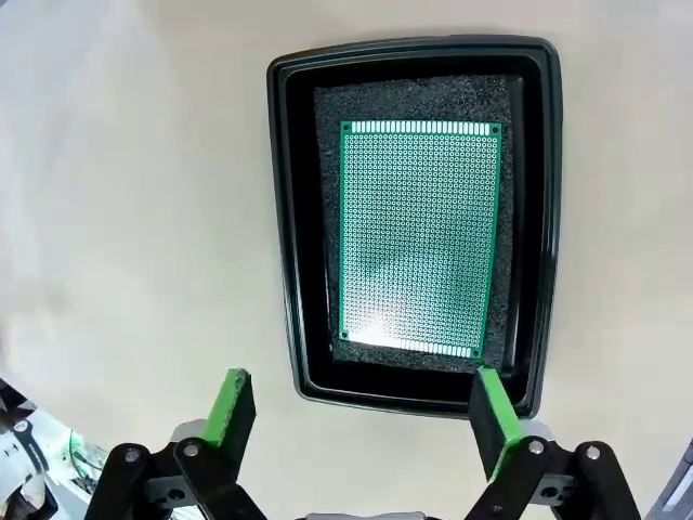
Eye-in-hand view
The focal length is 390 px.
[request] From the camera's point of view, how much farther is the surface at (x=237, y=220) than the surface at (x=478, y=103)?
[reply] ~0.069 m.
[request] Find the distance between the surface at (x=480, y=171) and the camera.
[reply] ~0.177 m.
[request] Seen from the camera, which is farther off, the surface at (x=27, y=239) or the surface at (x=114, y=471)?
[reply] The surface at (x=27, y=239).
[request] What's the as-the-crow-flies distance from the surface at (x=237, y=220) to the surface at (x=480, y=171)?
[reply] ~0.148 m.
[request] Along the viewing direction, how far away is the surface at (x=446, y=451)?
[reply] ~0.236 m.
